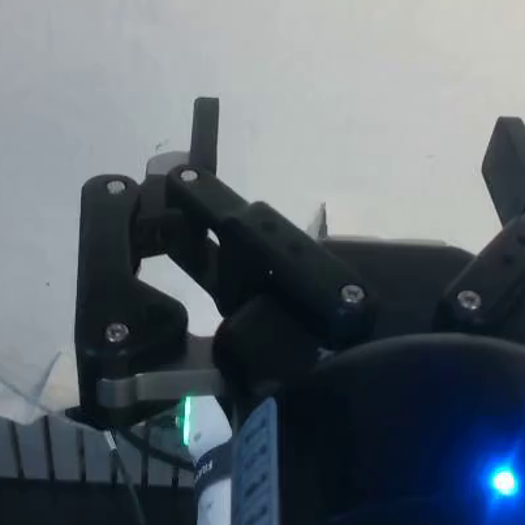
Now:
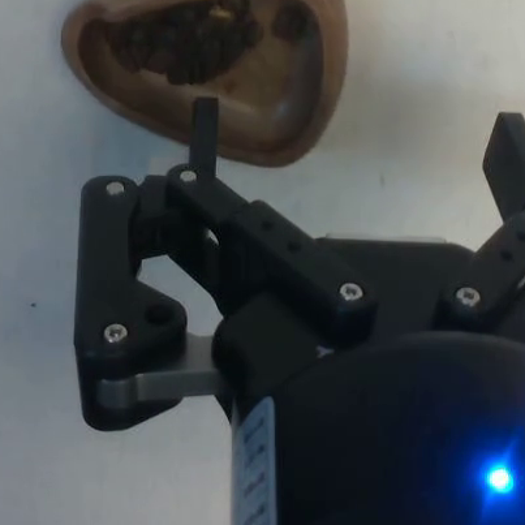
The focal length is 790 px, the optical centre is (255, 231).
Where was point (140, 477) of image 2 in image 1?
[167, 54]
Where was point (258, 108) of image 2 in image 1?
out of view
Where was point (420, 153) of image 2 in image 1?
out of view
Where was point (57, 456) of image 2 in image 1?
[105, 33]
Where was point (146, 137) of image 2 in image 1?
out of view
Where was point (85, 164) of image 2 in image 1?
out of view
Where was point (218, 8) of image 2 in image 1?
out of view
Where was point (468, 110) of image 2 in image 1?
out of view
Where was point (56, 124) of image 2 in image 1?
out of view
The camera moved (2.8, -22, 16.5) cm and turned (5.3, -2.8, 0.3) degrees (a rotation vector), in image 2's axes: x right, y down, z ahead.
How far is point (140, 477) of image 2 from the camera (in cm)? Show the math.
Match in image 1: (167, 54)
Lens distortion: small
With the camera's turn undone = (167, 54) rotated by (-5.3, 2.8, -0.3) degrees = (206, 130)
Disparity in y = 130 - 477 = -347 px
Pixels from centre = 130 - 231 = -101 px
Depth = (focal length · move down - pixels from centre · move ahead) / disparity = (790 · (-22) - (-101) · 16.5) / (-347) = (-17380 - (-1666.5)) / (-347) = -15713.5 / (-347) = 45.3 cm
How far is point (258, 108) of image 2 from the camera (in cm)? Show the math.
Match in image 1: out of view, so can't triangulate
Depth by eye ≈ 30.2 cm
